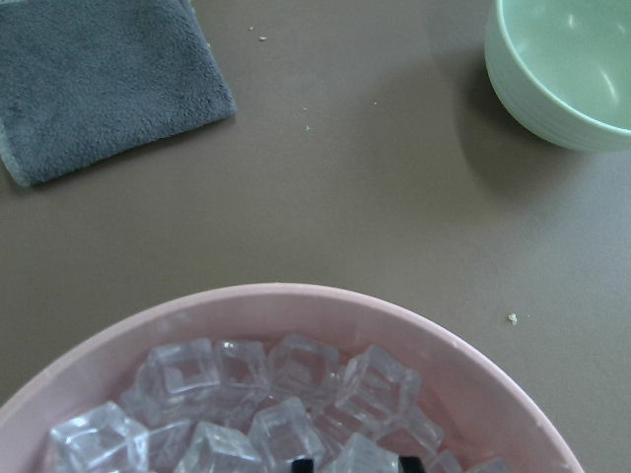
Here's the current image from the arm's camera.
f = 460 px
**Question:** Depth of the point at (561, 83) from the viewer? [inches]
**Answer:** 11.5 in

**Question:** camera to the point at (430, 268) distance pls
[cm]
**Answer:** 25.5 cm

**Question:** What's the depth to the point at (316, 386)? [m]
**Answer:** 0.178 m

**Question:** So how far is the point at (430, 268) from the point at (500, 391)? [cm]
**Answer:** 11.4 cm

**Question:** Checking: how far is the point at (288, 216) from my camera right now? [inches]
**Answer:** 10.0 in

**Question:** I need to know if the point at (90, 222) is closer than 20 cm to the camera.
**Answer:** No

